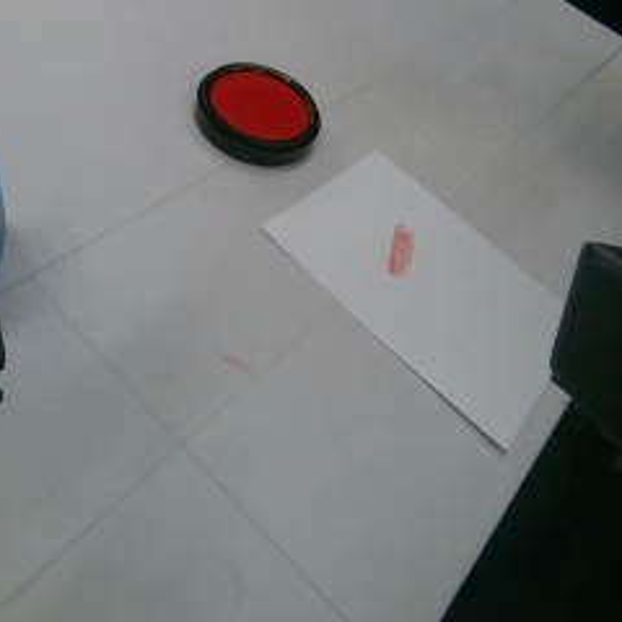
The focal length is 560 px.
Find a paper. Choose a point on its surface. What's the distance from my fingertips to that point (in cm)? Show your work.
Where the fingertips would meet: at (263, 286), depth ≈ 10.8 cm
Paper: at (462, 314), depth ≈ 27.7 cm
Ahead = object depth - fingertip depth = 27.7 - 10.8 = 16.9 cm
Right of the fingertips ≈ 10.6 cm
Down from the fingertips ≈ 0.6 cm
Distance = √(ahead² + right² + down²) = √(16.9² + 10.6² + 0.6²) = 20.0 cm
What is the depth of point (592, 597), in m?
0.225
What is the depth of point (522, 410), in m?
0.256
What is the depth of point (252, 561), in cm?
19.2
